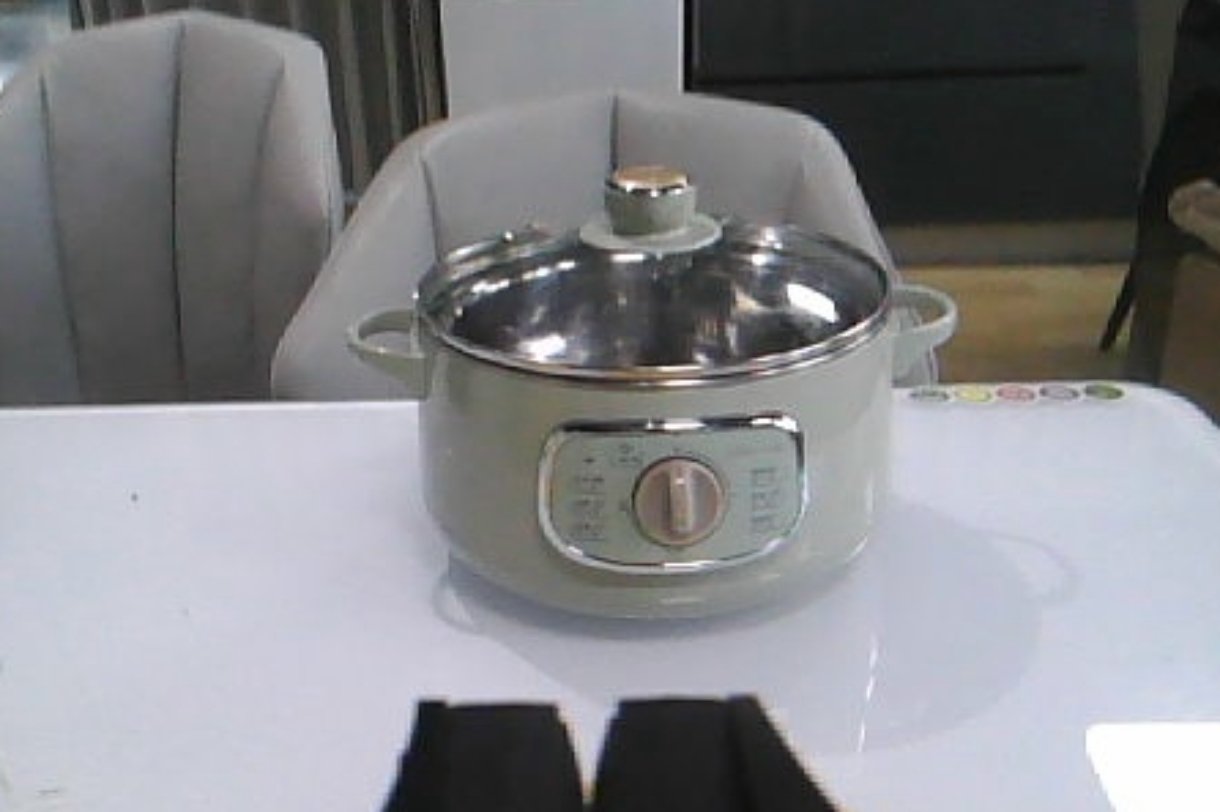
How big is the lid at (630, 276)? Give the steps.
True size ~ 23.7 cm
Edges: (425, 276), (887, 276)
Size in pixels = 887 - 425 = 462 px
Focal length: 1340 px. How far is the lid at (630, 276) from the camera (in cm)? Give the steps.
Depth = focal length * true size / size in pixels = 1340 * 23.7 / 462 = 68.7 cm
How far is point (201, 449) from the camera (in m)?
0.85
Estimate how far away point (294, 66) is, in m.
1.43
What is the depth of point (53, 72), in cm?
149.3
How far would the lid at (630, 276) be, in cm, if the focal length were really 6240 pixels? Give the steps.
Depth = focal length * true size / size in pixels = 6240 * 23.7 / 462 = 320.1 cm
